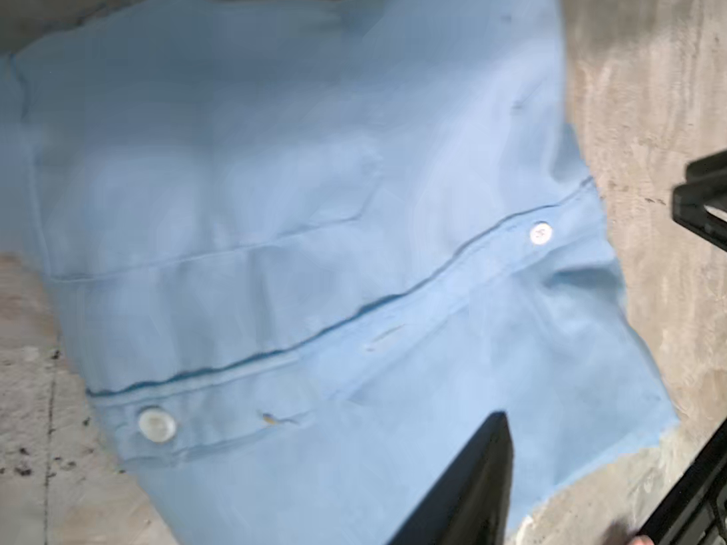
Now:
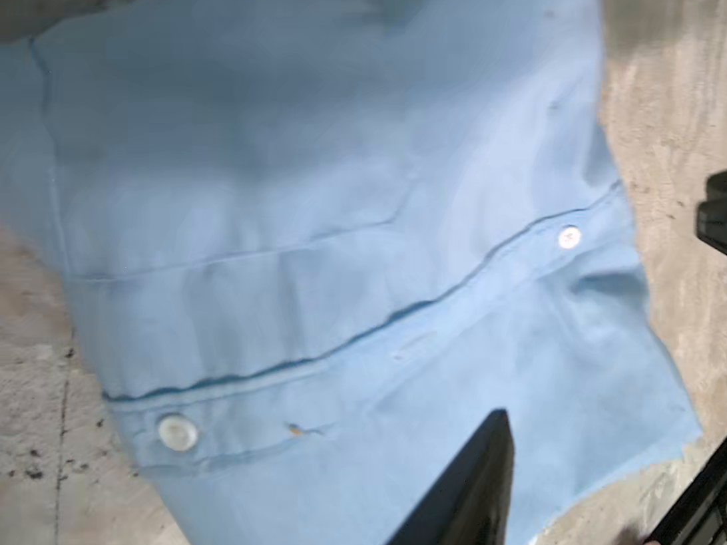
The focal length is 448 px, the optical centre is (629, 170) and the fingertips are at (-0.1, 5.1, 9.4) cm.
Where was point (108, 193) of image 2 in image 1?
[85, 197]
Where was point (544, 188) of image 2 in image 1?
[512, 185]
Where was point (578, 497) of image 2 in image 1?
[557, 487]
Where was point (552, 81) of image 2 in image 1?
[513, 82]
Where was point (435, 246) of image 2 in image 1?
[402, 242]
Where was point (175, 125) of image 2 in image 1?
[147, 131]
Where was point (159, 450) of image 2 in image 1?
[140, 442]
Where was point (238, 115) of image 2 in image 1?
[206, 118]
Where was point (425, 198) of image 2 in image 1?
[391, 196]
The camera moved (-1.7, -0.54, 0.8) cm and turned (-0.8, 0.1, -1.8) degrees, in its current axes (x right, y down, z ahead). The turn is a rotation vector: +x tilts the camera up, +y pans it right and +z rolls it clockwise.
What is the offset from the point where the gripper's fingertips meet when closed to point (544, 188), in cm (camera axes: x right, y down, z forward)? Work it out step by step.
Same point in image 1: (512, 185)
Lens distortion: small
With the camera's turn undone = (512, 185) rotated by (0.8, -0.1, 1.8) degrees = (511, 175)
Parallax in x = 511 − 544 = -33 px
Pixels from centre = 511 − 629 = -118 px
Depth = (focal length × move right − pixels from centre × move ahead) ÷ parallax = (448 × (-1.7) − (-118) × 0.8) ÷ (-33) = (-761.6 − (-94.4)) ÷ (-33) = -667.2 ÷ (-33) = 20.2 cm
Right of the camera = (x − centre x) × depth ÷ focal length = (544 − 629) × 20.2 ÷ 448 = -3.8 cm
Down from the camera = (y − centre y) × depth ÷ focal length = (188 − 170) × 20.2 ÷ 448 = 0.8 cm
Offset = (right, down, depth) − fingertips = (-3.8, 0.8, 20.2) − (-0.1, 5.1, 9.4) = (-3.7, -4.3, 10.8) cm
Between the fingers? no
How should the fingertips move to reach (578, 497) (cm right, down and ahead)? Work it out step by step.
Same point in image 1: (557, 487)
Lens distortion: small
With the camera's turn undone = (557, 487) rotated by (0.8, -0.1, 1.8) degrees = (547, 475)
Parallax in x = 547 − 578 = -31 px
Pixels from centre = 547 − 629 = -82 px
Depth = (focal length × move right − pixels from centre × move ahead) ÷ parallax = (448 × (-1.7) − (-82) × 0.8) ÷ (-31) = (-761.6 − (-65.6)) ÷ (-31) = -696 ÷ (-31) = 22.5 cm
Right of the camera ≈ -2.6 cm
Down from the camera ≈ 15.4 cm
Offset = (right, down, depth) − fingertips = (-2.6, 15.4, 22.5) − (-0.1, 5.1, 9.4) = (-2.5, 10.3, 13.1) cm
Between the fingers? no
